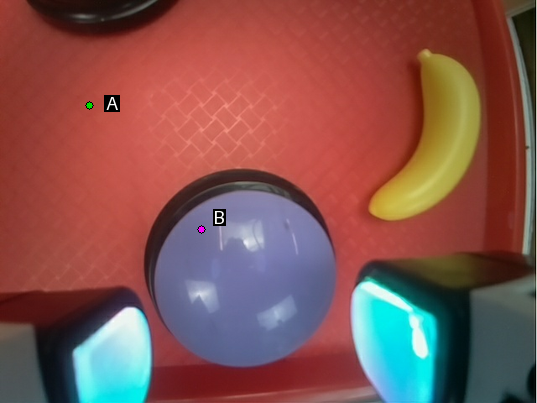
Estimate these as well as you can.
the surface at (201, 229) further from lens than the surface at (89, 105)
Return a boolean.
False
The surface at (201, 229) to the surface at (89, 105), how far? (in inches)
Straight line: 3.3 in.
